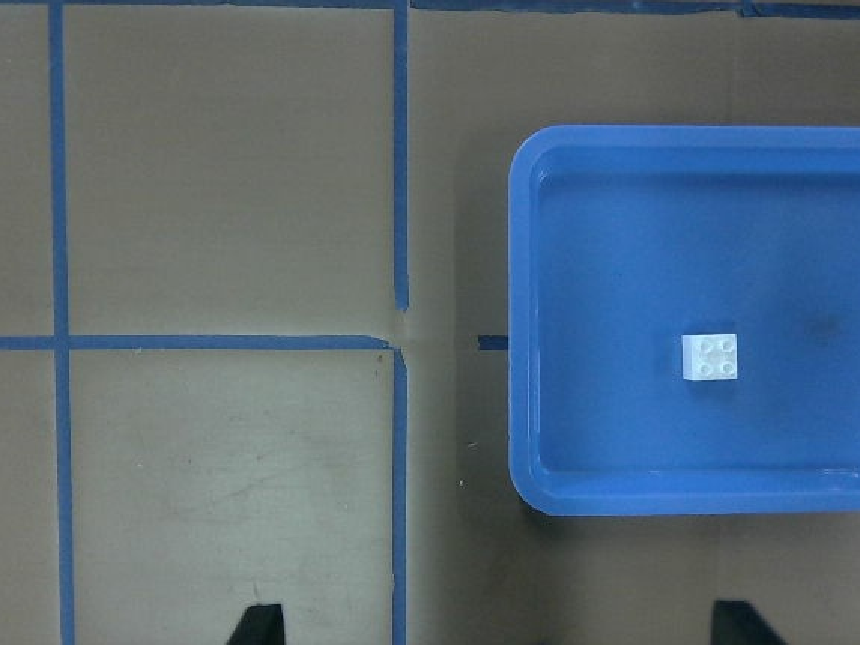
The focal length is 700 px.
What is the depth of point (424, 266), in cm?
49.2
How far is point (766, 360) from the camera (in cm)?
50.9
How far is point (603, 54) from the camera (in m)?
0.477
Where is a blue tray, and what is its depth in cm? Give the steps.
Location: (776, 236)
Edges: (717, 128), (717, 511)
Size in pixels = 511 - 128 = 383 px
Physical size ≈ 25.5 cm
Distance from the camera = focal length × physical size / size in pixels = 700 × 25.5 / 383 = 46.6 cm
